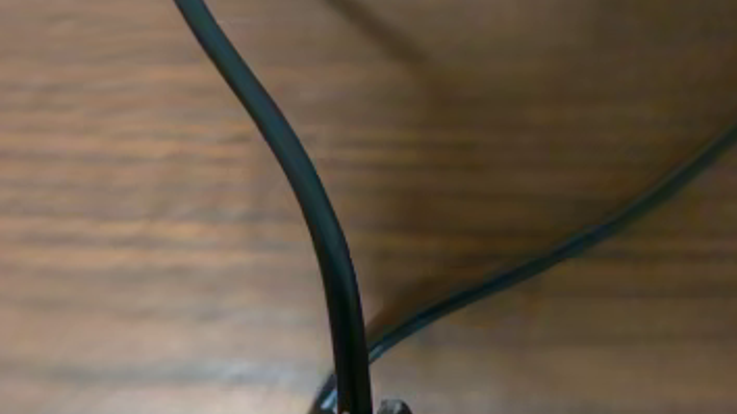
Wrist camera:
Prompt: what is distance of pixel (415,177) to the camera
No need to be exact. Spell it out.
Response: One hundred sixty millimetres

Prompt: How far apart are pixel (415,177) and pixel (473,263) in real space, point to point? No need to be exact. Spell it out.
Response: Twenty-four millimetres

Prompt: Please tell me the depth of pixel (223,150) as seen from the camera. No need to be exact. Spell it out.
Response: One hundred sixty-two millimetres

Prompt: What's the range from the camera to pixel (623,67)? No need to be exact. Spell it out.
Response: One hundred sixty-one millimetres

